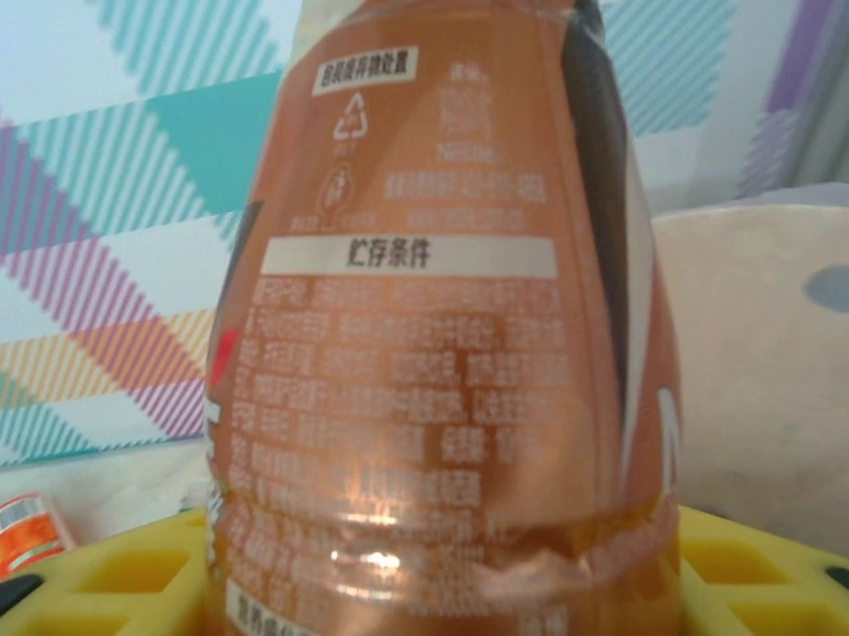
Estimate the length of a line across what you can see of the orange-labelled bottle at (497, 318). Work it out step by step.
Actual span ≈ 5.6 cm
Opposite edges: (216, 318), (669, 318)
Span in the image = 669 − 216 = 453 px
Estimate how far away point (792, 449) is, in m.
0.291
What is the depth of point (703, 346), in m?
0.267
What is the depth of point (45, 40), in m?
0.287
